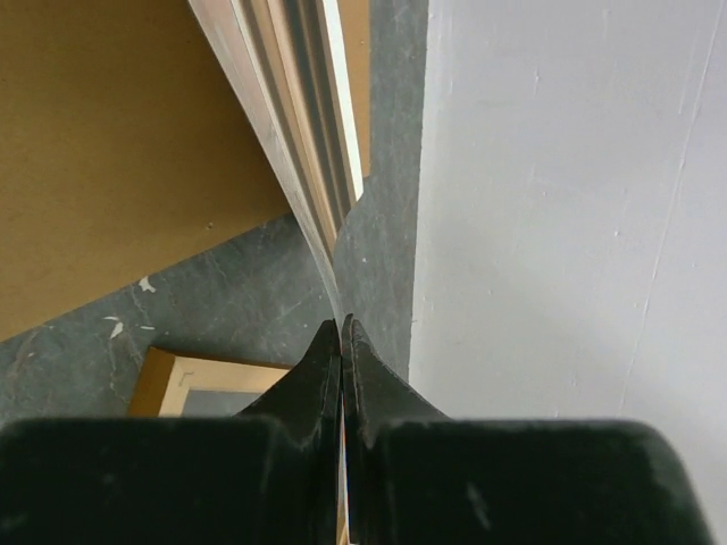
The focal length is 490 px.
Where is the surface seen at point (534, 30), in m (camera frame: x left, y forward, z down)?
(-0.159, 0.461, -0.226)

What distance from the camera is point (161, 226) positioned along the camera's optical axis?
0.231m

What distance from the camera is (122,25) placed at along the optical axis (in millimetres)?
193

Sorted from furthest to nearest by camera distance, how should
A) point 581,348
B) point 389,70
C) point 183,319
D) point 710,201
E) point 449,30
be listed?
point 581,348 → point 449,30 → point 710,201 → point 389,70 → point 183,319

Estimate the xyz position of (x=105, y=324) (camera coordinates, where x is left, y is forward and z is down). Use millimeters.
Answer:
(116, 216, 23)

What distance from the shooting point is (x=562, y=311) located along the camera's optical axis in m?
0.533

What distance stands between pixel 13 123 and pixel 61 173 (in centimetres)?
2.4

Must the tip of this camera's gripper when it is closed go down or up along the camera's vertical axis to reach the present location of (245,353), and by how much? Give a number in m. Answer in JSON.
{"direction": "down", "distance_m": 0.035}

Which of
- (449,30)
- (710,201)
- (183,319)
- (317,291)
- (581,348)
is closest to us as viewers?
(183,319)

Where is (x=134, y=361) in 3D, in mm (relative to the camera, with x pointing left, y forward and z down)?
(111, 234, 43)

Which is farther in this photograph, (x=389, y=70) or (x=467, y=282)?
(x=467, y=282)

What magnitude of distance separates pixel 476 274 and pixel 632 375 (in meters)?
0.192

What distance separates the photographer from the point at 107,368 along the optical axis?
0.221 m

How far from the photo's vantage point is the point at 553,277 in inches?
20.73

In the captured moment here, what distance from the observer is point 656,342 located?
19.76 inches

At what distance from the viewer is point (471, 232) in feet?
1.803

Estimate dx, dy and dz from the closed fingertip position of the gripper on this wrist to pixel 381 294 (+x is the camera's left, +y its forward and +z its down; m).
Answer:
(-0.024, 0.338, 0.005)

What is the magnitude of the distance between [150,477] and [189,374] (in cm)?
22.5

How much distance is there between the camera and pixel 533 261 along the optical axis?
0.530 metres

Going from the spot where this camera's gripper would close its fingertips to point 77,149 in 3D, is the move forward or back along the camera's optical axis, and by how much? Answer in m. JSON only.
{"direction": "forward", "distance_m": 0.038}

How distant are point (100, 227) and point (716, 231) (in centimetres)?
49.4

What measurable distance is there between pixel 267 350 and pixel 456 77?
0.346 m

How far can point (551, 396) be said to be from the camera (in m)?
0.570

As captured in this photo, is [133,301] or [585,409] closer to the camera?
[133,301]

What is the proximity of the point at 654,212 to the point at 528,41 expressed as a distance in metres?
0.200

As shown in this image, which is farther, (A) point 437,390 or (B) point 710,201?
(A) point 437,390

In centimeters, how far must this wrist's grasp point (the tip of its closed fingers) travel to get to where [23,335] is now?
13.1
